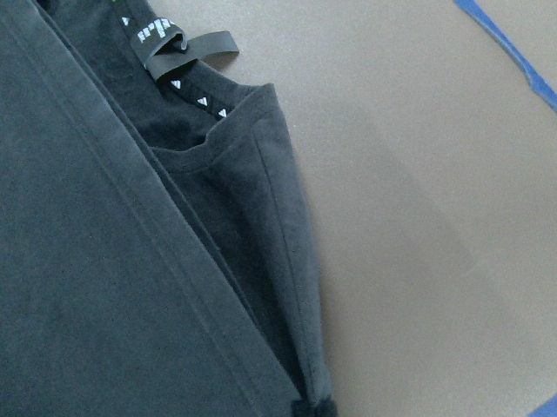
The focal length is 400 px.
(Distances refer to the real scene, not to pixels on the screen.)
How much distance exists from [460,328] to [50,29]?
28.7 centimetres

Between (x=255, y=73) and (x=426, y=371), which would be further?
(x=255, y=73)

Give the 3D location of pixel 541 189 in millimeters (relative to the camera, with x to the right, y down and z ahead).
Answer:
(147, -10, 224)

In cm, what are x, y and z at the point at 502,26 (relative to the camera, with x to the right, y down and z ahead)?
(13.3, -10.8, 24.0)

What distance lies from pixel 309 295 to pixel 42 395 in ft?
0.492

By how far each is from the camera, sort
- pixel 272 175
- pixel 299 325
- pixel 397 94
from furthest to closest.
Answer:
pixel 397 94
pixel 272 175
pixel 299 325

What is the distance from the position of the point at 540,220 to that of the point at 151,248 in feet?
0.690

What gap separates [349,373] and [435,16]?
0.215m

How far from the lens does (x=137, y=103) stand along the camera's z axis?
245 mm

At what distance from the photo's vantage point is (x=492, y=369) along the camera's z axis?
213mm

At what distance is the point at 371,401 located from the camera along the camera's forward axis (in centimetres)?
21.5

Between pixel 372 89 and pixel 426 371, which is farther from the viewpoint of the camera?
pixel 372 89

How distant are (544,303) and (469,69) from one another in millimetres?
138

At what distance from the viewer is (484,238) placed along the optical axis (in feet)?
0.731

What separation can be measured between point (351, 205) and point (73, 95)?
0.168 metres

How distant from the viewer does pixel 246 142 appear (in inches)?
8.62

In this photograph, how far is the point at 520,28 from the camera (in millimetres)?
239

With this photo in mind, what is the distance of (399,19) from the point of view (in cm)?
24.5

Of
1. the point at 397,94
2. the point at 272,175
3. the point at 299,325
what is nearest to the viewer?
the point at 299,325

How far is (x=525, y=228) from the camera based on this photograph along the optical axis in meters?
0.222

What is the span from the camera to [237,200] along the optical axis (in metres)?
0.221

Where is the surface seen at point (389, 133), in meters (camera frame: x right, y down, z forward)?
(0.064, -0.043, 0.235)
